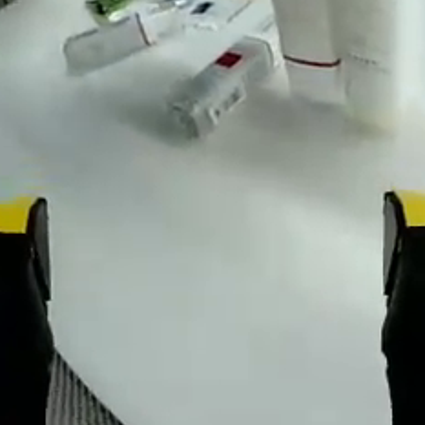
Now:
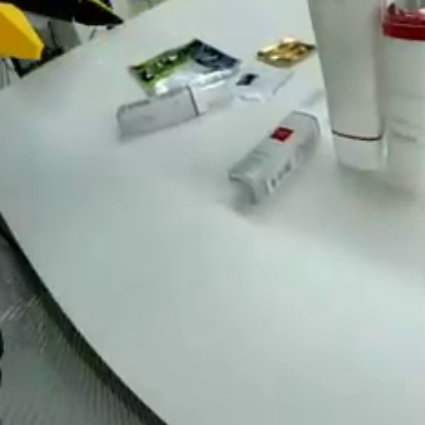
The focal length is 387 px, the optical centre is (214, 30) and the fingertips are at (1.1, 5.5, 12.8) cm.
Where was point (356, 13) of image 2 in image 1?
out of view
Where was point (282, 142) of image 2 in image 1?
[229, 68]
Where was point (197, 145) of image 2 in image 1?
[143, 75]
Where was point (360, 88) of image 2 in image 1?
[311, 4]
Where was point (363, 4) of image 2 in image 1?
out of view
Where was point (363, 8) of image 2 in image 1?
out of view
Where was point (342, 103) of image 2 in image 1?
[292, 22]
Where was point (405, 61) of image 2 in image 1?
out of view
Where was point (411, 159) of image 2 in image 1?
[371, 87]
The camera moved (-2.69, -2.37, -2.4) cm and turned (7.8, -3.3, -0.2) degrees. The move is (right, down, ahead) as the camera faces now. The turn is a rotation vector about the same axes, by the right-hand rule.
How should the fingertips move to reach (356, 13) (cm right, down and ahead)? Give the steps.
Same point in image 1: out of view, so can't triangulate
Depth by eye ≈ 21.9 cm
Right of the camera ≈ 8.4 cm
Down from the camera ≈ -1.0 cm
From the fingertips = (right, down, depth) − fingertips = (8.4, -1.0, 21.9) − (1.1, 5.5, 12.8) = (7.3, -6.5, 9.1) cm
Between the fingers? no
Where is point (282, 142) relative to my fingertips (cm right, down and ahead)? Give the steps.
Same point in image 1: (229, 68)
Lens distortion: too large to triangulate
Depth by eye ≈ 28.1 cm
Right of the camera ≈ 5.1 cm
Down from the camera ≈ 8.5 cm
From the fingertips = (right, down, depth) − fingertips = (5.1, 8.5, 28.1) − (1.1, 5.5, 12.8) = (4.0, 3.0, 15.3) cm
Between the fingers? no
